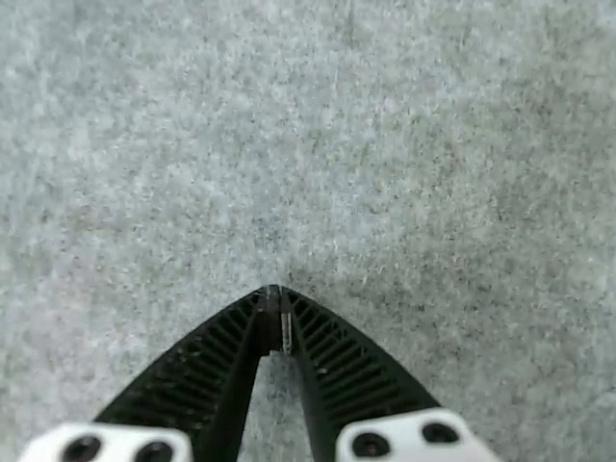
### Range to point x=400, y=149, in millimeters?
roughly 137 millimeters

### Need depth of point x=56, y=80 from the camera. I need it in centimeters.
roughly 14.2 centimeters

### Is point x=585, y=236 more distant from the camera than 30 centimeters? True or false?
false

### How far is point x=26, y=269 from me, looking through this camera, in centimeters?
roughly 13.7 centimeters

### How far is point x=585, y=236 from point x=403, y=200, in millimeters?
roughly 55 millimeters

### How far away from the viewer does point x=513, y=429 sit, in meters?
roughly 0.128 meters

